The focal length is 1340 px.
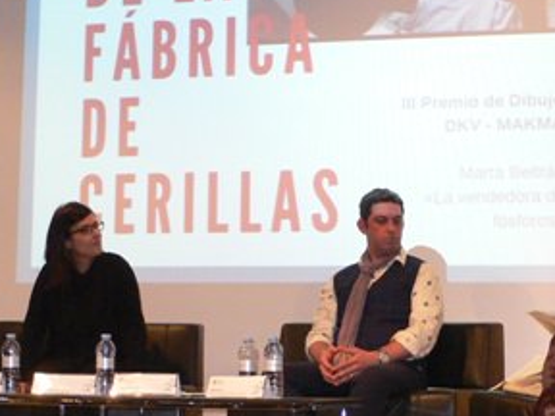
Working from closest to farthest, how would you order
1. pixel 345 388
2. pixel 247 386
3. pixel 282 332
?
pixel 247 386, pixel 345 388, pixel 282 332

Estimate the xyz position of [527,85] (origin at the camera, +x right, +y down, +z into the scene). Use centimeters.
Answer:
(95, -46, 506)

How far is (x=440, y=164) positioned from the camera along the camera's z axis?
5.13 meters

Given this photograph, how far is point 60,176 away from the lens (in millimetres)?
5590

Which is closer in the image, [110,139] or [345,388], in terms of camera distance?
[345,388]

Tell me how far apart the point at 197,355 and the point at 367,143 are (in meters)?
1.10

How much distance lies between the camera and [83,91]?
18.4 feet

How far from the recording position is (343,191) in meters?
5.21

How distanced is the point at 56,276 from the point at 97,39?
61.4 inches

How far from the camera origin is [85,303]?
170 inches

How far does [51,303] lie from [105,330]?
8.1 inches

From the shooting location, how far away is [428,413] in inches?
164

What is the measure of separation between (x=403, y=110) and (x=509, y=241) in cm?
65

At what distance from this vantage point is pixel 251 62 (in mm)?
5382

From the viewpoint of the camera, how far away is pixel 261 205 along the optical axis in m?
5.30

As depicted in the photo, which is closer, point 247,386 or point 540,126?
point 247,386

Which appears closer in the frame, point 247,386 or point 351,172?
point 247,386

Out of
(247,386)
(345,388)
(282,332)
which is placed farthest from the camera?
(282,332)

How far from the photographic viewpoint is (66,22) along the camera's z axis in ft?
18.6

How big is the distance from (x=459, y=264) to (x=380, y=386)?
1.18 meters

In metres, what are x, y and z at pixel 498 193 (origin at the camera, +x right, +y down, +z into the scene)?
(0.83, -0.05, 5.05)

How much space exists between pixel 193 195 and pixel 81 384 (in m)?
1.93

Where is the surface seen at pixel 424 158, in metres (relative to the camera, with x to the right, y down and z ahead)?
(0.57, -0.19, 5.15)
